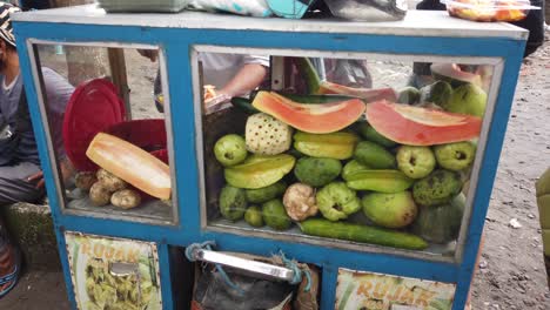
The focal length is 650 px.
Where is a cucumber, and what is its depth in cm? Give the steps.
Position in the image: (362, 234)
Edges: (299, 224), (427, 243)
Size in the image = sqrt((427 - 299)^2 + (243 - 224)^2) = 129 px
Real size ≈ 30.5 cm
Distance from the camera = focal length * real size / size in the image = 650 * 30.5 / 129 = 153.7 cm
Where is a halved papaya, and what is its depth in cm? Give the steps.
Position in the image: (421, 125)
Edges: (367, 118), (480, 130)
Size in the image = sqrt((480 - 367)^2 + (130 - 118)^2) = 114 px
Real size ≈ 25.2 cm
Distance from the camera = focal length * real size / size in the image = 650 * 25.2 / 114 = 143.7 cm
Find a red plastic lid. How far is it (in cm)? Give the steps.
Position in the image: (89, 119)
Edges: (72, 162), (106, 80)
Size in the image = sqrt((106 - 72)^2 + (162 - 80)^2) = 89 px
Real size ≈ 24.0 cm
Distance from the camera = focal length * real size / size in the image = 650 * 24.0 / 89 = 175.3 cm
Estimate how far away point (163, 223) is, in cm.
160.7
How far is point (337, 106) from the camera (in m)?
1.492
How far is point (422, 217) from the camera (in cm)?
150.3
